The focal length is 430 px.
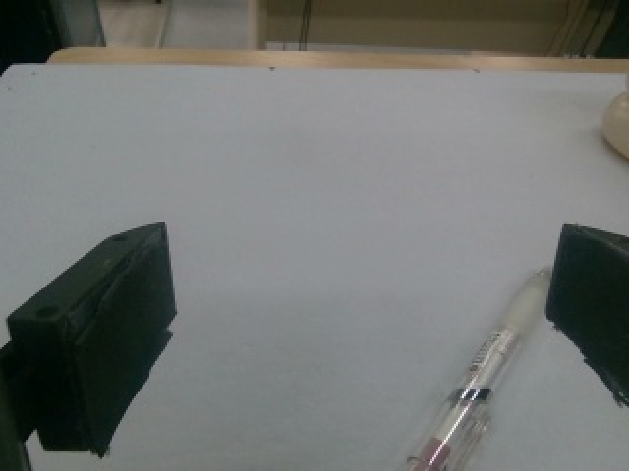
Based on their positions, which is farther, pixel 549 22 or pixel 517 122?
pixel 549 22

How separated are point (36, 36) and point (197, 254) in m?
1.184

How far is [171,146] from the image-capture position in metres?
0.264

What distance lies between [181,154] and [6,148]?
99 mm

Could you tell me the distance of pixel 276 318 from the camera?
172mm

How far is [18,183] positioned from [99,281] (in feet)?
0.650

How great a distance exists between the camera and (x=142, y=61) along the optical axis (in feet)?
1.404

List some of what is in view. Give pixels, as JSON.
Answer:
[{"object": "clear pen", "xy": [478, 379]}]

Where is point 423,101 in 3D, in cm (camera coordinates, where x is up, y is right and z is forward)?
(11.2, 9.1, 35.5)

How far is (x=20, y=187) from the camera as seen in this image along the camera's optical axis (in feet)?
0.722

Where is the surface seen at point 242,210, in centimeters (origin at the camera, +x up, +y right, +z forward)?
(1.3, -3.7, 22.1)

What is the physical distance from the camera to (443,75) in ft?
1.335

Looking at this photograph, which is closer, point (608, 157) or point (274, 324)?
point (274, 324)

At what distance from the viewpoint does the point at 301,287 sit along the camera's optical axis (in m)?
0.186

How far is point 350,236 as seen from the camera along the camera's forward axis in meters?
0.214

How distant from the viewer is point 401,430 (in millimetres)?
141

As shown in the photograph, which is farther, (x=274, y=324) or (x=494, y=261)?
(x=494, y=261)

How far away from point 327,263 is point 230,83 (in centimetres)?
21.5
